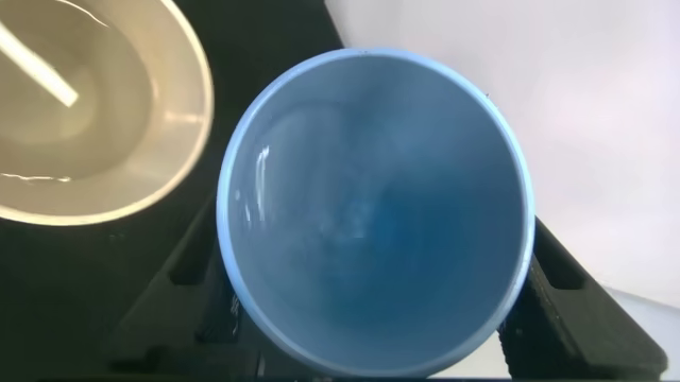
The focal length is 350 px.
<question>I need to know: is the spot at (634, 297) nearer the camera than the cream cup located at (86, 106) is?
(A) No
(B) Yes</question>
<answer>A</answer>
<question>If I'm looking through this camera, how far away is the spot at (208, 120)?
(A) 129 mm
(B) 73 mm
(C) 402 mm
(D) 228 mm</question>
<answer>A</answer>
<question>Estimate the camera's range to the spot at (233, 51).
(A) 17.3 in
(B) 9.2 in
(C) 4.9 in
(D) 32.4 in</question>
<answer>B</answer>
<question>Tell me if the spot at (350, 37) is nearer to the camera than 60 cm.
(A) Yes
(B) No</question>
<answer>A</answer>
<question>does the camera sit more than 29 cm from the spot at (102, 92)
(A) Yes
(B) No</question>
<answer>B</answer>
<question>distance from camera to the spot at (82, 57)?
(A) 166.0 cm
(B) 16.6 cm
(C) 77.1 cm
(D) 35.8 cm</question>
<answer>B</answer>
